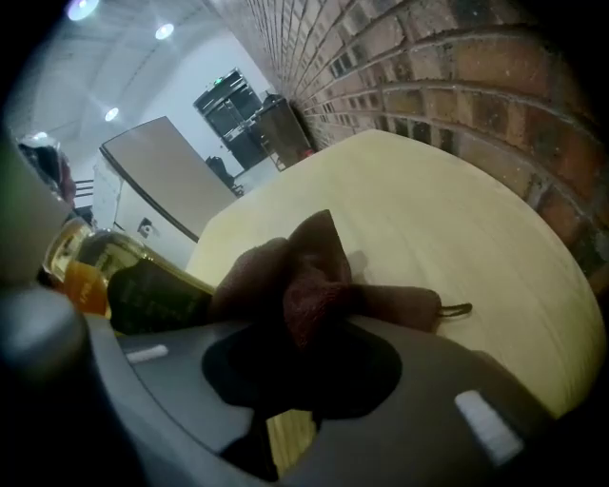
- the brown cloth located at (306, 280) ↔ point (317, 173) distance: 24.7 cm
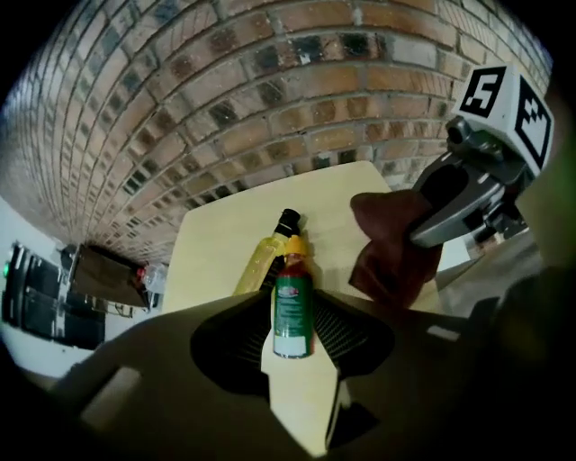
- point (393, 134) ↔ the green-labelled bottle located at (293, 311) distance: 41.9 cm
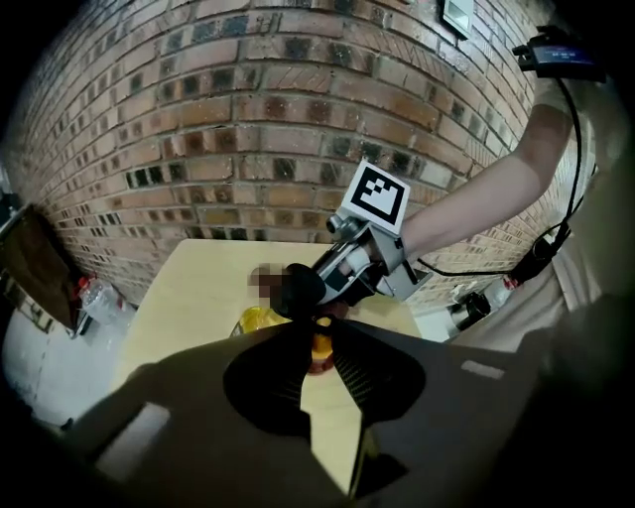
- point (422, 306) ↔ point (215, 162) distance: 133.9 cm
